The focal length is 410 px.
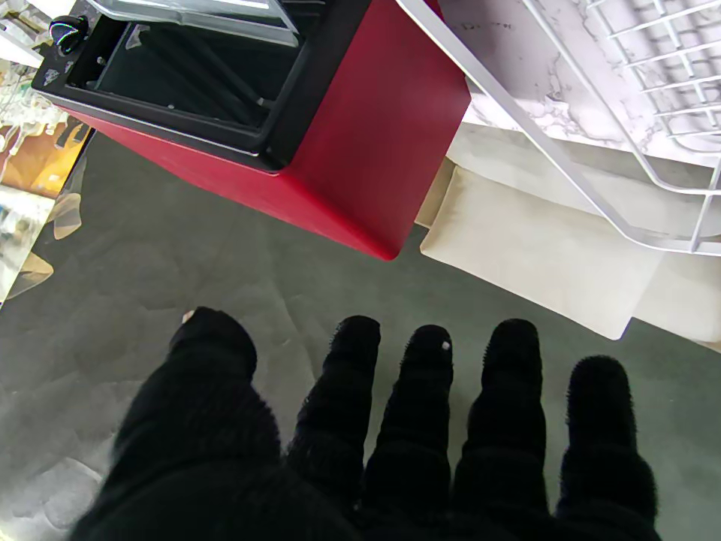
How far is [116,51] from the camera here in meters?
0.389

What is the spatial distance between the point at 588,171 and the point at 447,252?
0.723 feet

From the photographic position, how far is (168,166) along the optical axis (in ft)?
1.536

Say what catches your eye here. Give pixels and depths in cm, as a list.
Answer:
- rack (709,97): 28.1 cm
- oven (363,143): 28.7 cm

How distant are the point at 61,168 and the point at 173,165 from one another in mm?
1337

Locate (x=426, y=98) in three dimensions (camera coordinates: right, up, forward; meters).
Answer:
(0.053, 0.136, 0.328)

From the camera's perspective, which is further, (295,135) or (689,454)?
(689,454)

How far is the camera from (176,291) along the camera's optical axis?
2.622 feet

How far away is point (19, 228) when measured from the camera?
4.913 ft

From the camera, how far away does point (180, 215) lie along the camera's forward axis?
83.5 centimetres

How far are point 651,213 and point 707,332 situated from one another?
0.156 m

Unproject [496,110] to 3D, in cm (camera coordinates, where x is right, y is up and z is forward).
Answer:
(14.2, 16.6, 42.4)

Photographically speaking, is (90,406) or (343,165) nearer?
(343,165)

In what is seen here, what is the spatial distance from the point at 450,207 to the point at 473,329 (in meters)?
0.193

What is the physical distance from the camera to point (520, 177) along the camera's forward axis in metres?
0.583

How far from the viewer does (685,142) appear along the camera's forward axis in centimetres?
32.9

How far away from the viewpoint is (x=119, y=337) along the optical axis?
0.817 meters
